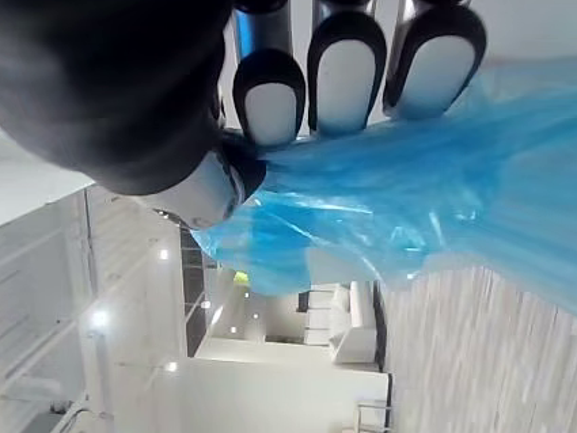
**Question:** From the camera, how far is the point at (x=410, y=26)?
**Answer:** roughly 88 millimeters

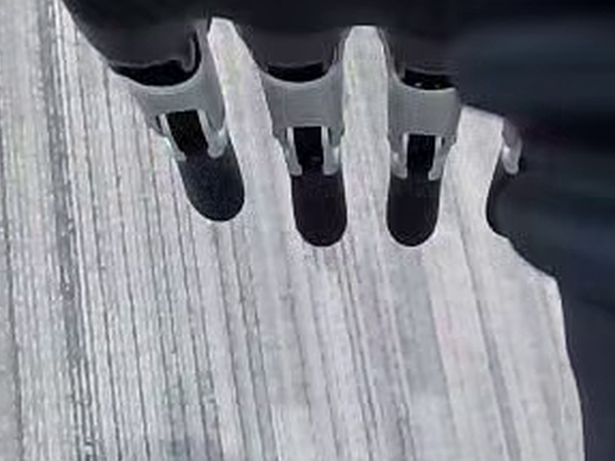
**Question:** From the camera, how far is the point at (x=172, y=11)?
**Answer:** roughly 94 millimeters

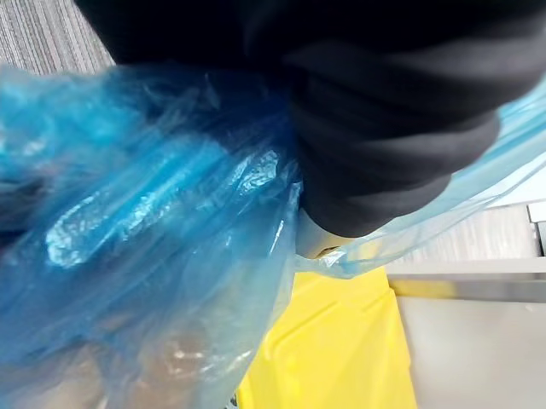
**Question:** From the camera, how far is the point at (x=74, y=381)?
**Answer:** roughly 114 millimeters

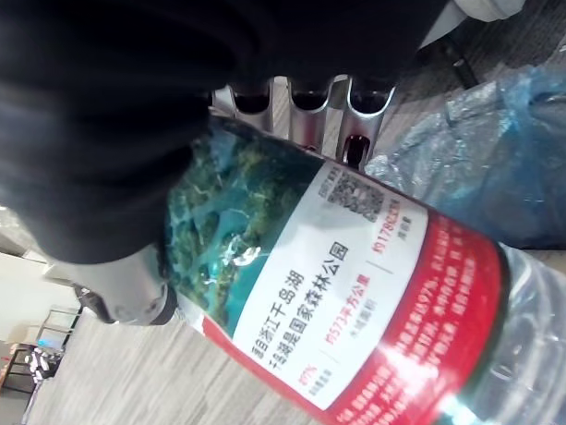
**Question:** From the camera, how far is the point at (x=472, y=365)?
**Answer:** roughly 61 millimeters

